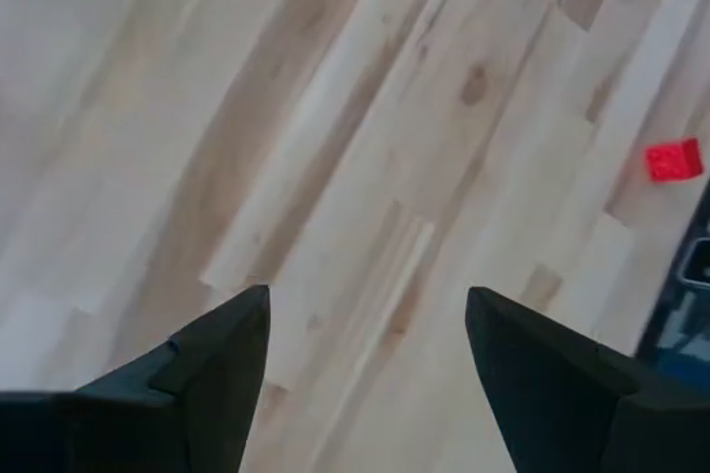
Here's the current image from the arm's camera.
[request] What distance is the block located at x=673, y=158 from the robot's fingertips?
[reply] Around 38.0 centimetres.
